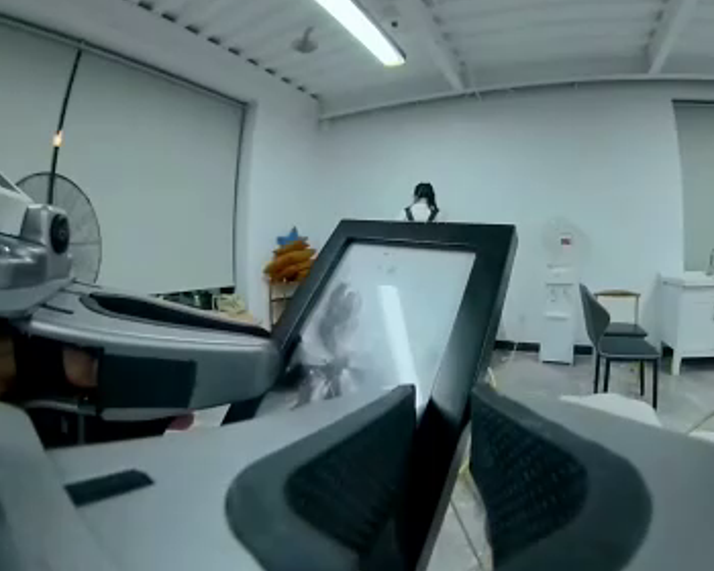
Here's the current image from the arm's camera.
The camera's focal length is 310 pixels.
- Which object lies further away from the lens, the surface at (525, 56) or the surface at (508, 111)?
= surface at (508, 111)
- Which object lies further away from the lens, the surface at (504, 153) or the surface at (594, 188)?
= surface at (504, 153)
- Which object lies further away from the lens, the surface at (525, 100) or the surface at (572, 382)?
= surface at (525, 100)
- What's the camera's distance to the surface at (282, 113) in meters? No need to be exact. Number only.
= 3.1
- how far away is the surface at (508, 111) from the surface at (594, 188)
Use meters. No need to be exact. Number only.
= 1.1
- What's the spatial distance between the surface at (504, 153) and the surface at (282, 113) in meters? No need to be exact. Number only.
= 2.4
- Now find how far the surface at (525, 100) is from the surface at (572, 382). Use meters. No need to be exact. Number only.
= 2.6
